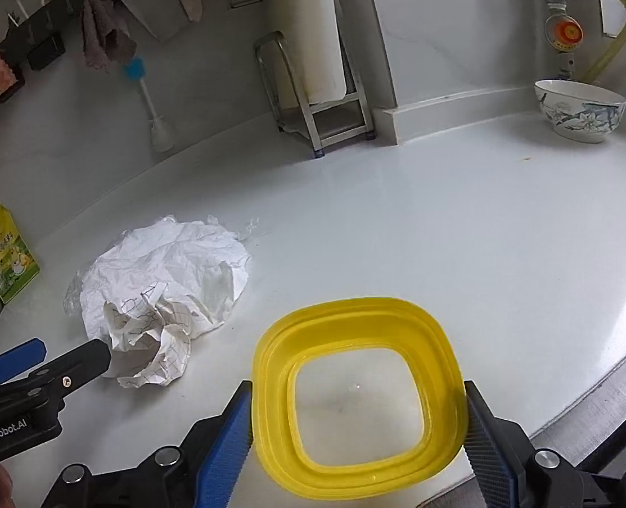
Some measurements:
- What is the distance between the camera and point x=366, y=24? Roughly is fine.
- 33 centimeters
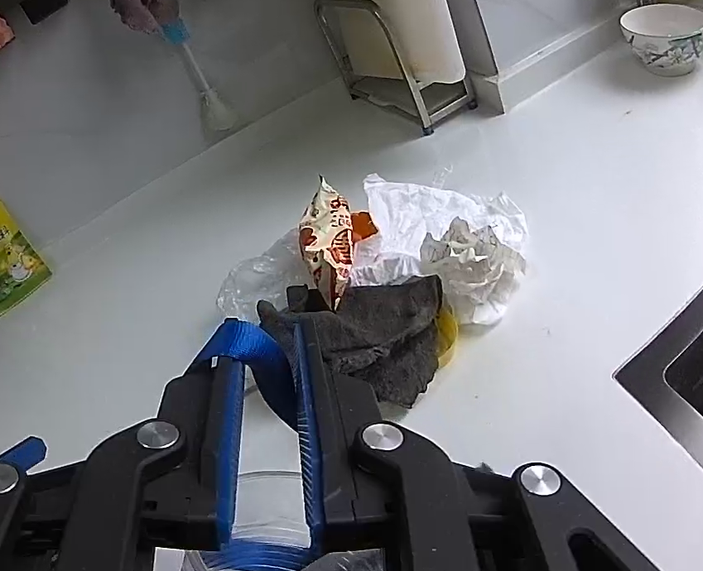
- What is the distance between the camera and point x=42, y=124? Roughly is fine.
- 59 centimeters
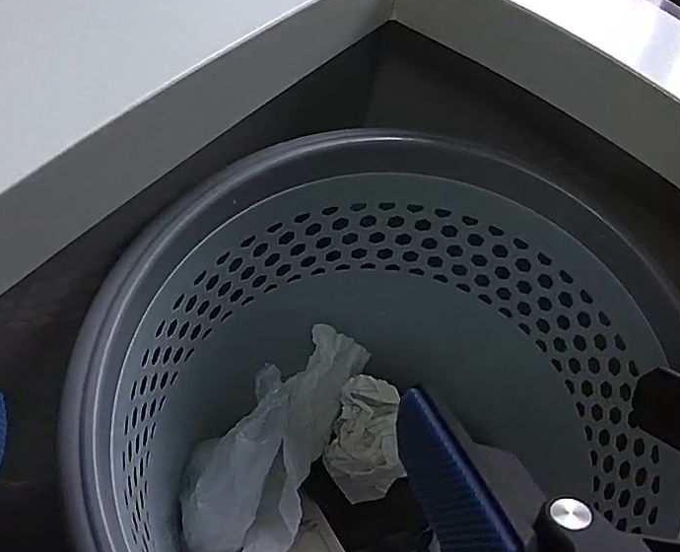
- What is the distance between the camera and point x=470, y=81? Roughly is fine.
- 29 centimeters
